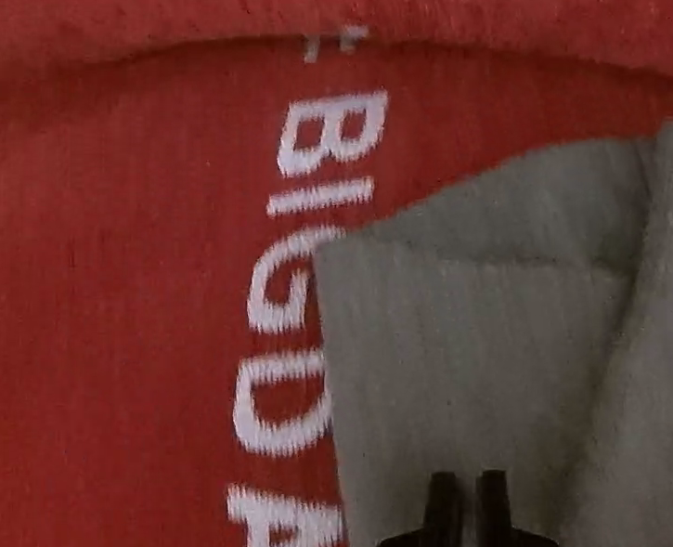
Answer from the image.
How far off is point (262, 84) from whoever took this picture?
21.9 cm

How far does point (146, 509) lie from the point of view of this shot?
18.2 cm

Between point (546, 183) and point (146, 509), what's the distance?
17.8 cm

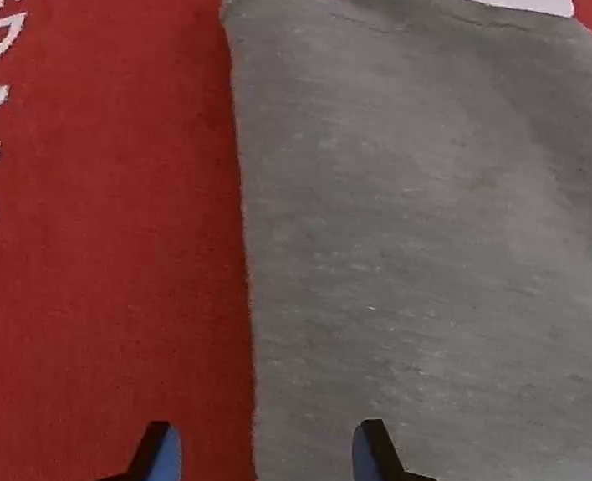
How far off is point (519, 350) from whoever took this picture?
15.2 cm

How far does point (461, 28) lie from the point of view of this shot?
18.4 cm

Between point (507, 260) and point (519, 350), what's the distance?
2.9 cm

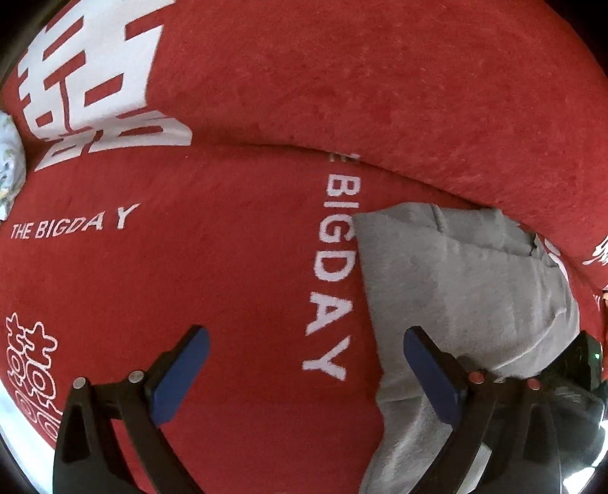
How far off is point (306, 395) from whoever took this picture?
17.4 cm

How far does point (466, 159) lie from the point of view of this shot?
19.1 cm

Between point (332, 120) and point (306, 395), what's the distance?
25.1 cm

